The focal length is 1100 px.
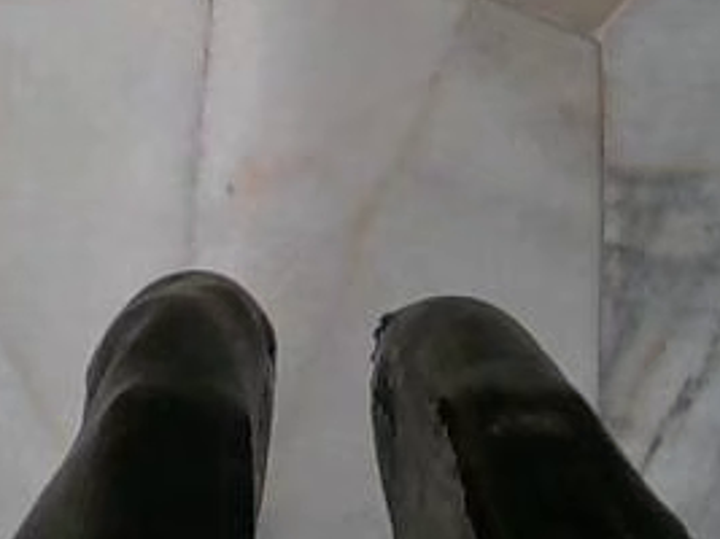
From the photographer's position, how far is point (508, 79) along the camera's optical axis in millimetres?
657

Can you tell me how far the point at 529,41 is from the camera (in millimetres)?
660

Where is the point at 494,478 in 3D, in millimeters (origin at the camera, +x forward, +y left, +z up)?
(68, -8, -13)

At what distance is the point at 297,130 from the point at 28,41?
17.1 centimetres

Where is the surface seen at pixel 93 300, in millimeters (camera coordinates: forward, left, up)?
(625, 158, -18)

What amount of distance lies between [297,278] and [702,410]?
25.2cm

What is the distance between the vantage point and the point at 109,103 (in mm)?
634

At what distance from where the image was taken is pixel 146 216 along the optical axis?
63.1cm

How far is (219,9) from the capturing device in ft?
2.110

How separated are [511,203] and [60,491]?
599 millimetres

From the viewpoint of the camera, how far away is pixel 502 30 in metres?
0.658

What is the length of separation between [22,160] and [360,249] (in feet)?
0.681

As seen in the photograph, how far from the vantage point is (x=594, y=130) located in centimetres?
66.0

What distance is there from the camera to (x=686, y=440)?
0.658 metres

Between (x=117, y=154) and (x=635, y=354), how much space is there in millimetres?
330

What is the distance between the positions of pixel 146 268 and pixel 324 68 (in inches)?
6.29

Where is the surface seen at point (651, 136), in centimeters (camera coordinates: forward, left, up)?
(66.5, -17.2, 8.0)

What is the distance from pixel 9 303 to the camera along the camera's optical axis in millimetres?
620
